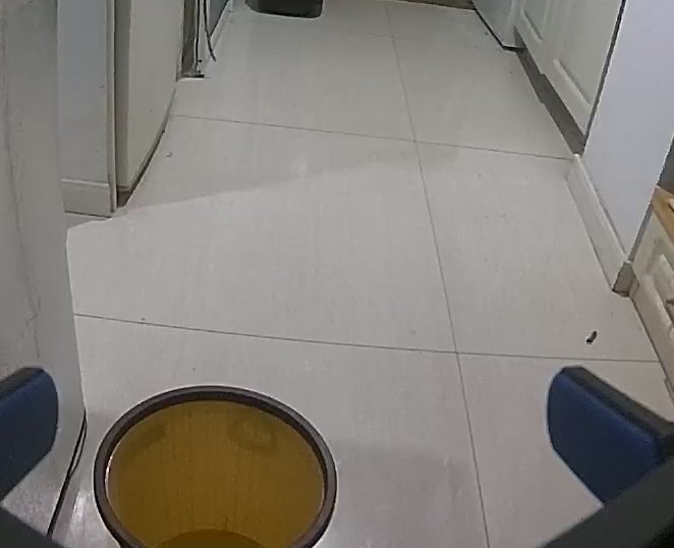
From the surface at (138, 306) to the round yellow bin located at (214, 484) it is 0.5 meters.
The distance from the surface at (249, 316) to the surface at (521, 50) is 1.7 meters.
The round yellow bin located at (214, 484) appears at a camera distance of 0.9 meters.
A straight line from the surface at (267, 77) to the surface at (618, 43) would be 1.0 meters long.
From the viewpoint of this photo, the surface at (138, 306) is 1.3 meters away.
